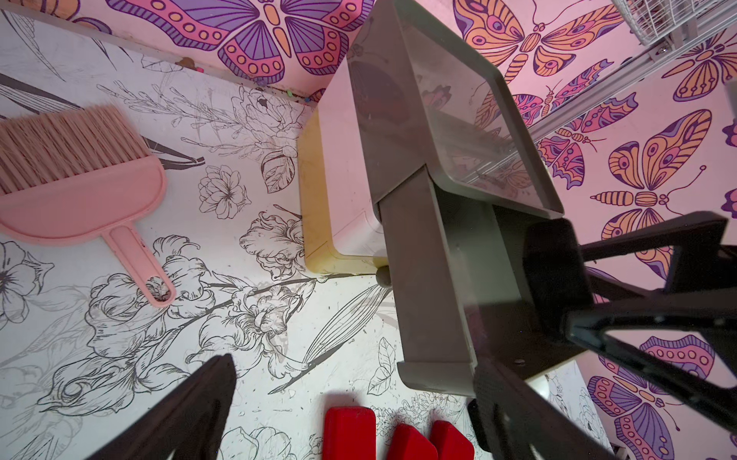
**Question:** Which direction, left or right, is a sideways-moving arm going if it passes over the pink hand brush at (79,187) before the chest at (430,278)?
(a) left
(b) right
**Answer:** b

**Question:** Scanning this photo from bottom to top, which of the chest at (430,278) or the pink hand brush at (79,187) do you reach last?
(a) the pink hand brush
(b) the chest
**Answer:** a

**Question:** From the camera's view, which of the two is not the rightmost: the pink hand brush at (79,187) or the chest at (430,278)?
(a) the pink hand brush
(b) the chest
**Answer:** a

